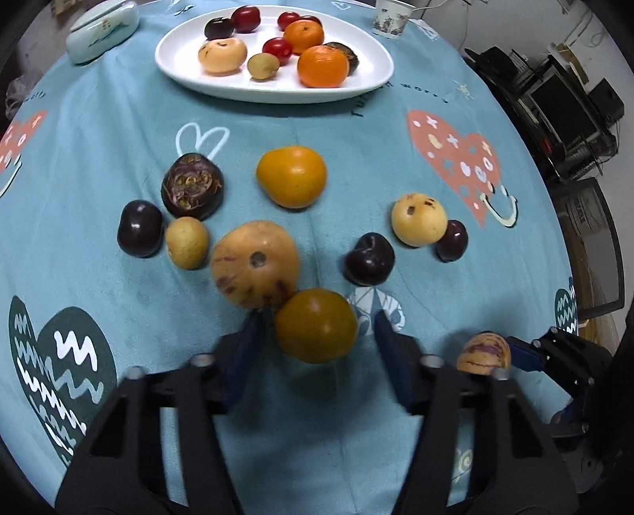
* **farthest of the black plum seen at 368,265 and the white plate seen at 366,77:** the white plate
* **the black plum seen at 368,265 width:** 0.032 meters
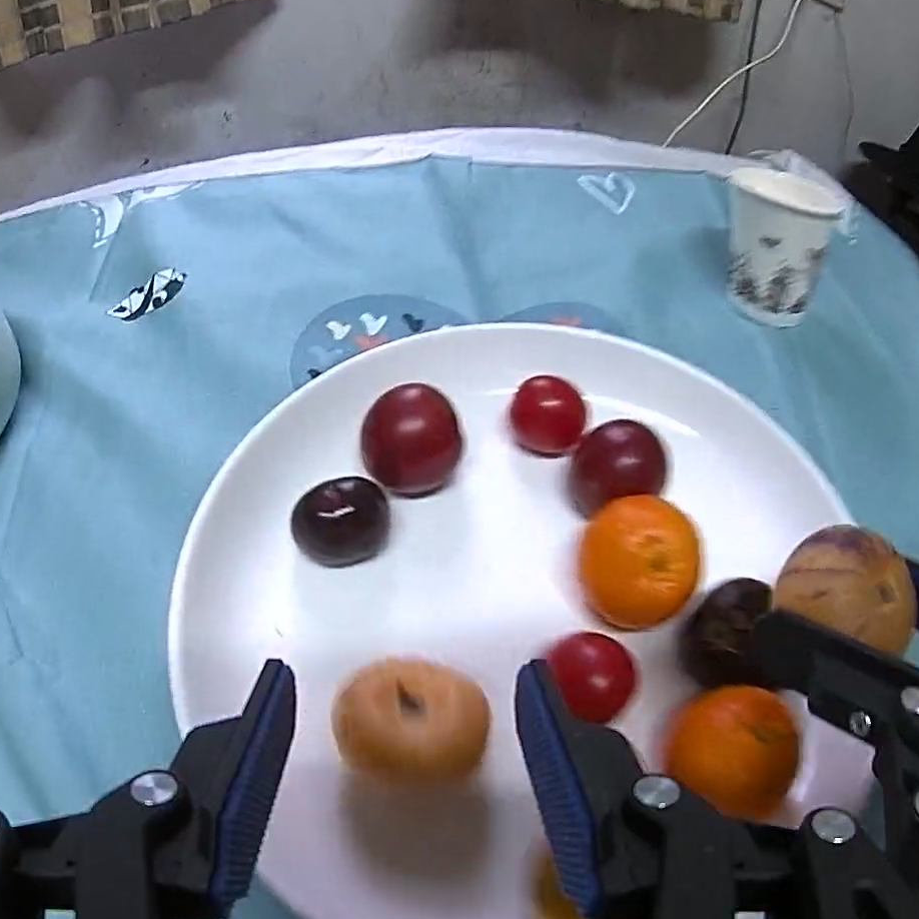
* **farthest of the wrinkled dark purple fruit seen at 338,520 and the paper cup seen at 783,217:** the paper cup
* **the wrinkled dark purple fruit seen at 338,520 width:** 0.034 meters
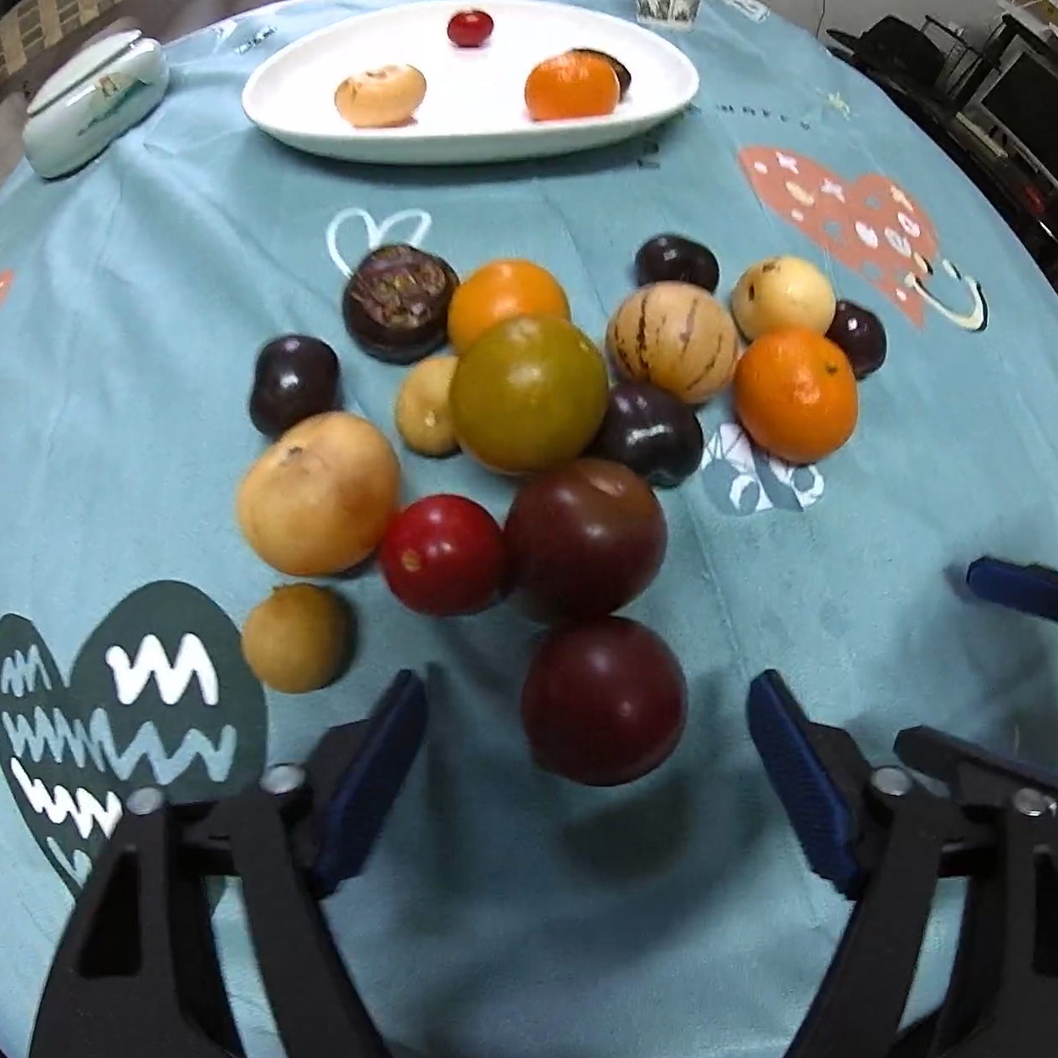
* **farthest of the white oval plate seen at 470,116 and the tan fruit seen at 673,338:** the white oval plate
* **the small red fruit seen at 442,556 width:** 0.030 meters
